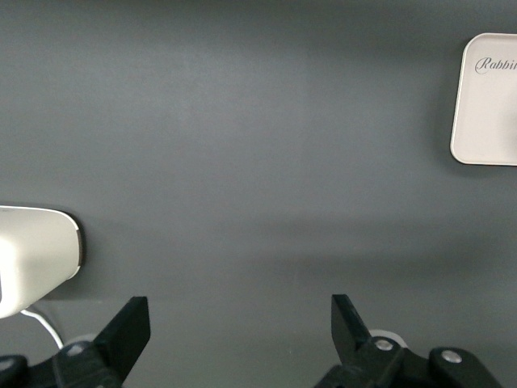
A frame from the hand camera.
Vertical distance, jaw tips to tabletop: 42.1 centimeters
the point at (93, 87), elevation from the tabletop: 0.0 centimeters
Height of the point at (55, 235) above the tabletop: 7.0 centimeters
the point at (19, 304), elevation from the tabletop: 15.7 centimeters
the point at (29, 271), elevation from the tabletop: 14.9 centimeters
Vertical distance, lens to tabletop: 57.3 centimeters
